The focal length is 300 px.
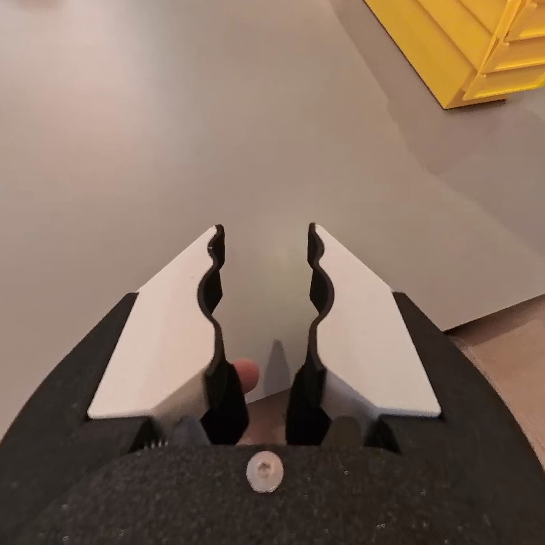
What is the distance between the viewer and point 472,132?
30.1 cm

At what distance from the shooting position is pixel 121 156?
26.6cm

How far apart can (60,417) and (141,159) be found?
0.254 metres

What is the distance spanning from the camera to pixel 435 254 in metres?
0.245

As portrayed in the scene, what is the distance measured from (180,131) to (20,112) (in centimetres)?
15.2

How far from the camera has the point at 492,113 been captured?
313 millimetres

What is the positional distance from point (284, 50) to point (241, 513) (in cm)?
41.3

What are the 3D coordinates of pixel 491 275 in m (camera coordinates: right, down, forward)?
(0.172, 0.001, 0.240)

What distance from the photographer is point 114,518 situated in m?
0.046

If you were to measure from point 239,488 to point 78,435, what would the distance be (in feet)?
0.110

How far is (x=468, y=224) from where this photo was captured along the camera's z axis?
257mm

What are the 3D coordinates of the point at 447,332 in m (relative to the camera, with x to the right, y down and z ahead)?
(0.142, 0.047, 0.248)

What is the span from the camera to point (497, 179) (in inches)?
10.96

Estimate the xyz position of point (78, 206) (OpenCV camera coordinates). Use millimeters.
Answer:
(-158, -55, 245)

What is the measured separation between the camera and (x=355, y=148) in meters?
0.285

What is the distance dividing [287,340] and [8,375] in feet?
0.587

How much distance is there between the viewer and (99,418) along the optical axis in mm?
62
